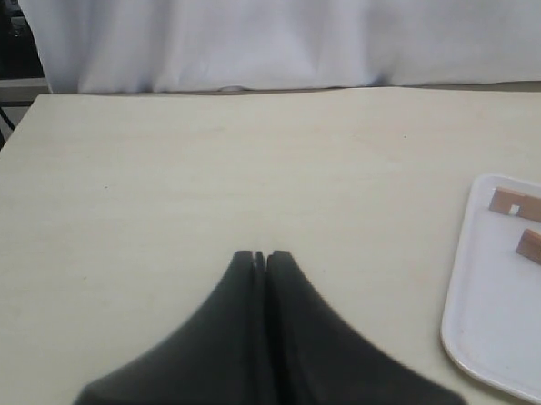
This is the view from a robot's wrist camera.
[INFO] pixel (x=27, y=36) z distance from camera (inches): 25
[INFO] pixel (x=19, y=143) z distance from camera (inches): 21
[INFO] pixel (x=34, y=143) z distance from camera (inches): 21
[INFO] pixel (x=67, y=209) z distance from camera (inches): 17
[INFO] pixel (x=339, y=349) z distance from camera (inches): 3
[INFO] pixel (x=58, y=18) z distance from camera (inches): 24
